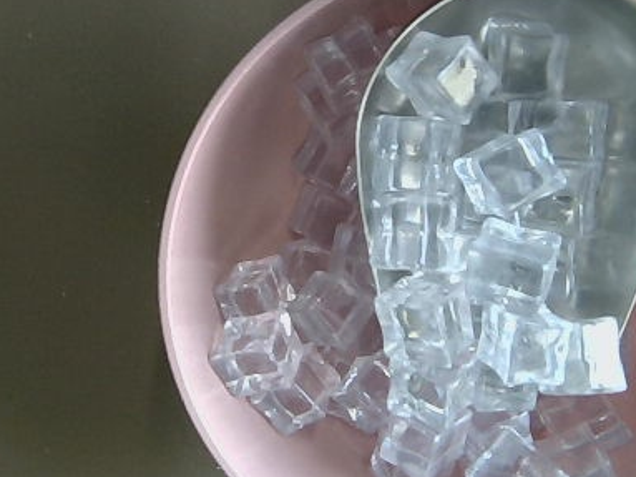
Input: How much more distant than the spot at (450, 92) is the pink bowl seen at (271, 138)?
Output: 5.3 centimetres.
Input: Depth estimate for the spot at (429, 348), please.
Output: 24.9 centimetres.
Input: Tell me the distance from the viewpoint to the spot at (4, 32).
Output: 31.3 centimetres.
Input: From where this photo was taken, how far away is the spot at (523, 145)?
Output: 22.8 centimetres.
